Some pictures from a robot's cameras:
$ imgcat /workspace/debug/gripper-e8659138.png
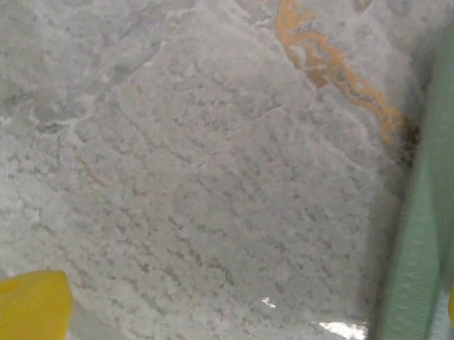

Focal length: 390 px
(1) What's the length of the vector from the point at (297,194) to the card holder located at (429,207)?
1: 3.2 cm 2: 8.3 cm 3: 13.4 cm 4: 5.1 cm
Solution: 1
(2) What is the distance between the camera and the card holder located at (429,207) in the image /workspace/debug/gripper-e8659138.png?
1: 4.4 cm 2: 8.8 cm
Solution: 2
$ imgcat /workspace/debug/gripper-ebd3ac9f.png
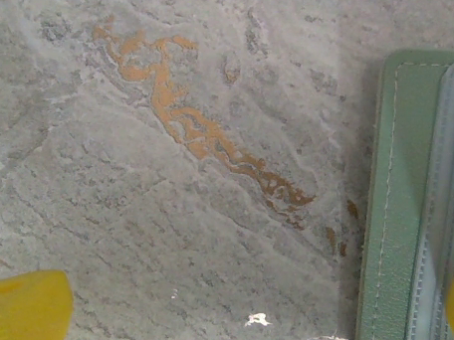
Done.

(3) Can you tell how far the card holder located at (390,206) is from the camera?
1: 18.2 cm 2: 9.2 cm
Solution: 2
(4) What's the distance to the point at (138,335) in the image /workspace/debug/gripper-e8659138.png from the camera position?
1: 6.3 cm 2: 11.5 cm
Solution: 2
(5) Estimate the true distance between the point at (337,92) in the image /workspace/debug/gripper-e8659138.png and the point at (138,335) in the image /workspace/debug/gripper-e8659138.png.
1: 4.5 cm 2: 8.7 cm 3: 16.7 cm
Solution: 2
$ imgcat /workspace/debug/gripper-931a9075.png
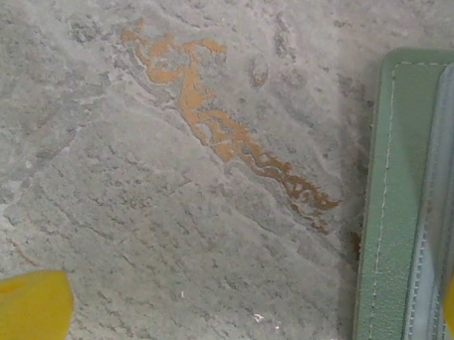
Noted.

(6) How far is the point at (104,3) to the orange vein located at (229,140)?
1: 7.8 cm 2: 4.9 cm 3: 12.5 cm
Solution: 2
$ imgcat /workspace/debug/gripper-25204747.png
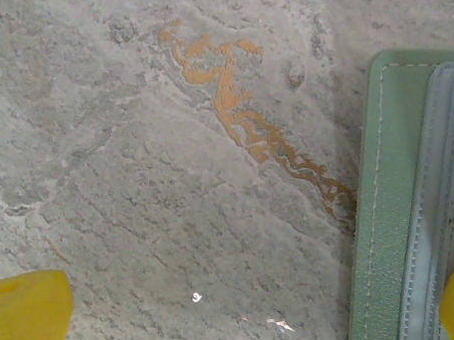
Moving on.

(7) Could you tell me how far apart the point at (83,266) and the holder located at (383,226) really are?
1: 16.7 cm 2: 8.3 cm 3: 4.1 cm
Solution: 2
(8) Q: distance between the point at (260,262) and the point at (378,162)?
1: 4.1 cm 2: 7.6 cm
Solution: 1
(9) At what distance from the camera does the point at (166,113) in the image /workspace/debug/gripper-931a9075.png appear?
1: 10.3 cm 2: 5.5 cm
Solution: 1
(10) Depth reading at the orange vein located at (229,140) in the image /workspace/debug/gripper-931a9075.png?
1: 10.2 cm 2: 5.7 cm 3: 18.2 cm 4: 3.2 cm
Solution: 1
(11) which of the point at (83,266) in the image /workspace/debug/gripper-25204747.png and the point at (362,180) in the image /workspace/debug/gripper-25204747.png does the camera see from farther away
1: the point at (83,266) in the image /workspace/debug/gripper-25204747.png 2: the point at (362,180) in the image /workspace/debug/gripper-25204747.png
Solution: 1
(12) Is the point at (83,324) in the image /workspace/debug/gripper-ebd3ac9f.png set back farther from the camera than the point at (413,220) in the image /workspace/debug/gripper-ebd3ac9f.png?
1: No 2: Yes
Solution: 2
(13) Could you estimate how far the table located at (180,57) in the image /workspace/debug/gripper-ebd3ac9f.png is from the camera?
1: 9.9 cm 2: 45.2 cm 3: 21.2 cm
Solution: 1
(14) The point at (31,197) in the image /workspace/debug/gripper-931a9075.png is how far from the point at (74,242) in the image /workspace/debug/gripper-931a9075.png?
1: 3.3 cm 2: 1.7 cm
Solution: 2
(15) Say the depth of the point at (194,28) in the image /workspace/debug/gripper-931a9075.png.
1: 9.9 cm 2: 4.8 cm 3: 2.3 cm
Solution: 1
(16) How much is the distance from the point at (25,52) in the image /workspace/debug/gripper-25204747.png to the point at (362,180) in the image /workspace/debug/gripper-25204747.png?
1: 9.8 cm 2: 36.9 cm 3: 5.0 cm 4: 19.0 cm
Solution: 1
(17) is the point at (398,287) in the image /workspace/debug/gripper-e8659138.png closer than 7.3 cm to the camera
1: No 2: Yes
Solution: 1
